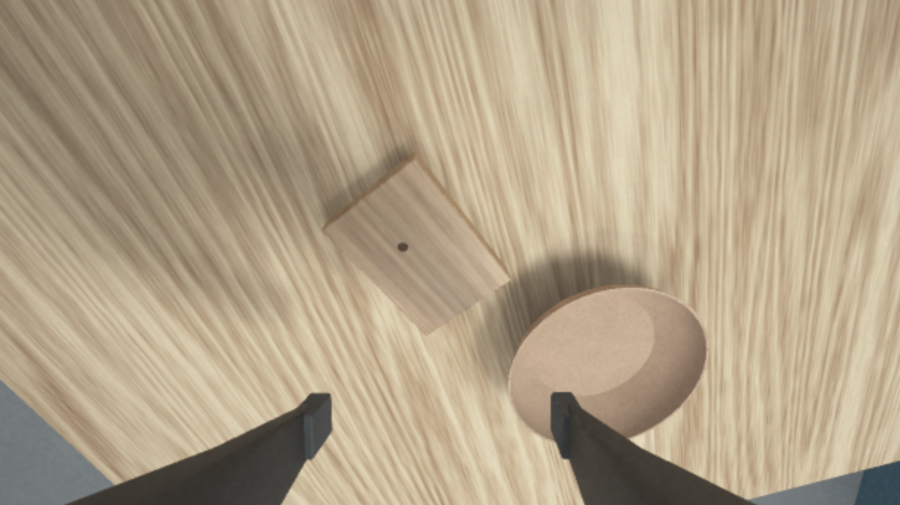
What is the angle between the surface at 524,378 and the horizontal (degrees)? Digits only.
47

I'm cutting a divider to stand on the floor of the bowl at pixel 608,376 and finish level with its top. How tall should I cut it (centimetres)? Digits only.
2

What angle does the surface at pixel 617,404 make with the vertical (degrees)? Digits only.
44

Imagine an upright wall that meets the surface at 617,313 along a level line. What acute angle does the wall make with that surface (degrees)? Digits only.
90

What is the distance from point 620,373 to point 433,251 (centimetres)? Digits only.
11

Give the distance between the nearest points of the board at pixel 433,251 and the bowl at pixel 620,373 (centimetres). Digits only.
2

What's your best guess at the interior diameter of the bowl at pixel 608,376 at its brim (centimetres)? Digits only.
9

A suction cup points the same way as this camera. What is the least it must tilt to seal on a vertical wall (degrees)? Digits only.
65

